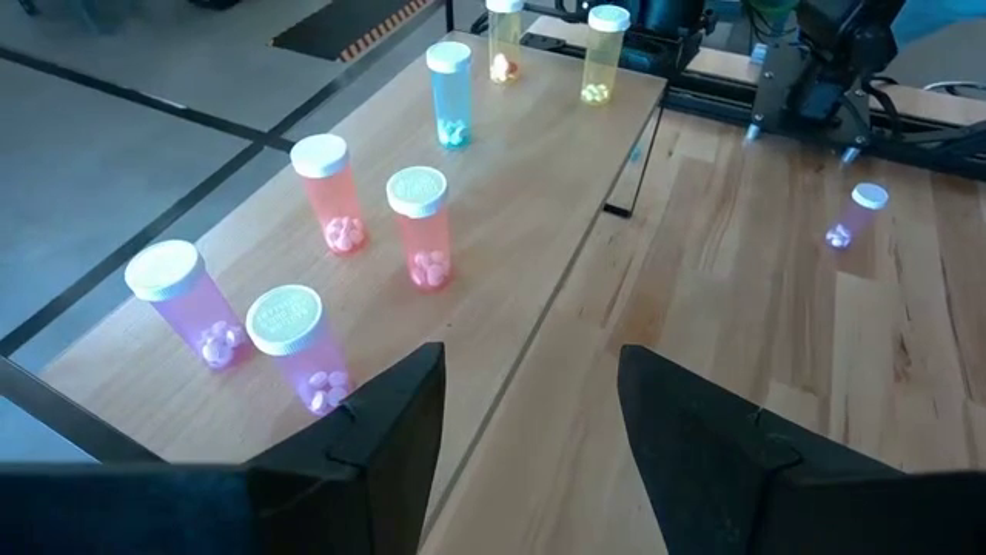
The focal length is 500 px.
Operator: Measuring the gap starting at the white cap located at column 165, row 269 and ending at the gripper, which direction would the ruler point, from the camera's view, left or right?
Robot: Right
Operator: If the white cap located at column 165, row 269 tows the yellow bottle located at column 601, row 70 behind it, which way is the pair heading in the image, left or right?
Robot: Left
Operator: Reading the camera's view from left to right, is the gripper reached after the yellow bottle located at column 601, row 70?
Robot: No
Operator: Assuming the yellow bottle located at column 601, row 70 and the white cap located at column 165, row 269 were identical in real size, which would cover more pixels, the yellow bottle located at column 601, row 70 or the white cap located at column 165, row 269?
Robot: The white cap
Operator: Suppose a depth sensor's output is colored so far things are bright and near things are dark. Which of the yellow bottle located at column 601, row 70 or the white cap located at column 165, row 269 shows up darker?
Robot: The white cap
